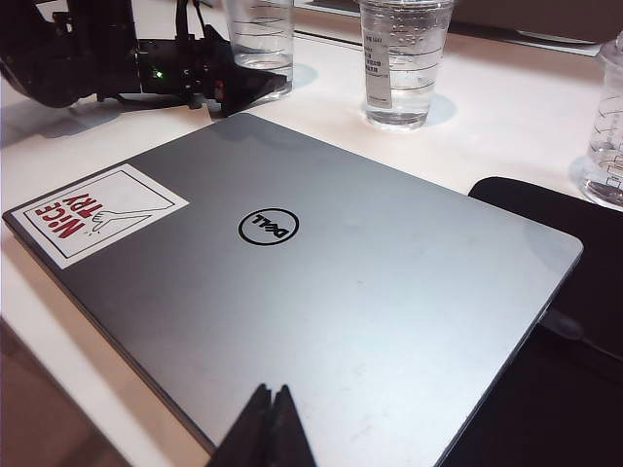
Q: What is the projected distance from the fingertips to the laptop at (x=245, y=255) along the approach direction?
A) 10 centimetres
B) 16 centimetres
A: B
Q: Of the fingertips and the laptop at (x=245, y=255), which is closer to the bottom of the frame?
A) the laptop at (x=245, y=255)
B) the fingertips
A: B
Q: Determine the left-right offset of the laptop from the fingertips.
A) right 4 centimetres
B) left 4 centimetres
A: B
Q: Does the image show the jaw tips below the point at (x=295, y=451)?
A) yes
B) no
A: B
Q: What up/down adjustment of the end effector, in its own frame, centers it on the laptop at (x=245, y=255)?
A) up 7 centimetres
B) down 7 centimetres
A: B
